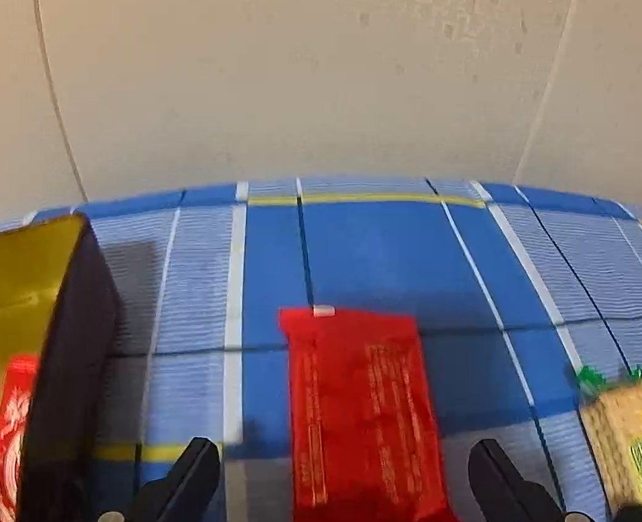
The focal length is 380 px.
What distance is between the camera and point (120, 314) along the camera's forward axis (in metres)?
0.18

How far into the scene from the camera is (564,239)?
0.24 metres

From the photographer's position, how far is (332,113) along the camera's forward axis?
0.915ft

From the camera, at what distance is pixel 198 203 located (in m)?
0.25

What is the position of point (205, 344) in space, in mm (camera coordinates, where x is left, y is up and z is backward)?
(54, -37, -168)

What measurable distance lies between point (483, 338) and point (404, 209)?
0.10m

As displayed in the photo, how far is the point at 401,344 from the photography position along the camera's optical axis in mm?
163

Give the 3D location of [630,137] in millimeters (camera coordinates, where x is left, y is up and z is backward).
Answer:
(-325, 157, -299)

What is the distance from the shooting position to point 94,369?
137mm

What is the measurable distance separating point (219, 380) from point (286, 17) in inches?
9.07

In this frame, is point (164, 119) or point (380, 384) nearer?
point (380, 384)

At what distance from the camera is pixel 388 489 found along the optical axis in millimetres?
117

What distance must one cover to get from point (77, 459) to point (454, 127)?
1.084 ft

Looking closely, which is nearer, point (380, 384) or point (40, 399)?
point (40, 399)

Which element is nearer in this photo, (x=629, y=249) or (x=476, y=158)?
(x=629, y=249)

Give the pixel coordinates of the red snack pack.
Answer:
(368,438)

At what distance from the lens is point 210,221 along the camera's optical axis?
23.1 centimetres

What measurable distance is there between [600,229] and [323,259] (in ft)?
0.77
